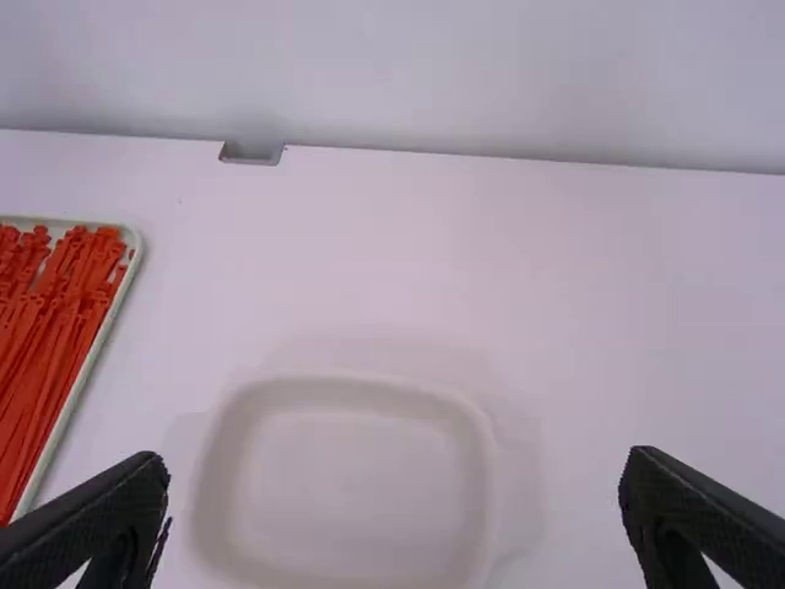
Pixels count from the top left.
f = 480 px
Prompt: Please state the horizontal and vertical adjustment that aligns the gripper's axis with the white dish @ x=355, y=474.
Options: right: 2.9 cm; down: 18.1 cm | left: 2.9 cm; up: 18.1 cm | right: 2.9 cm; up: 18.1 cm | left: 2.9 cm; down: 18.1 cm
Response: left: 2.9 cm; down: 18.1 cm

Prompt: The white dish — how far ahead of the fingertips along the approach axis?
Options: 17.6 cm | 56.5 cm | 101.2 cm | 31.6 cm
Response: 17.6 cm

